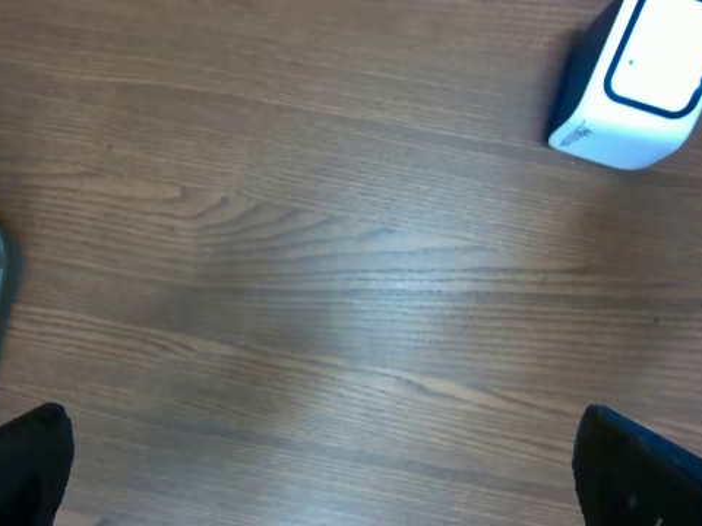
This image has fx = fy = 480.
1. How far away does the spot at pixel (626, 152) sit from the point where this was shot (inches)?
16.0in
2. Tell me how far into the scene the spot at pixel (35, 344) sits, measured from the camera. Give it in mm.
380mm
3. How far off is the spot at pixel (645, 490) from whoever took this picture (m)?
0.073m
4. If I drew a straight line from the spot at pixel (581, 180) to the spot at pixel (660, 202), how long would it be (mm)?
75mm
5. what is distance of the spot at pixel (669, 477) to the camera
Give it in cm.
7.1cm
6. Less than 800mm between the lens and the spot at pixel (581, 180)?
yep
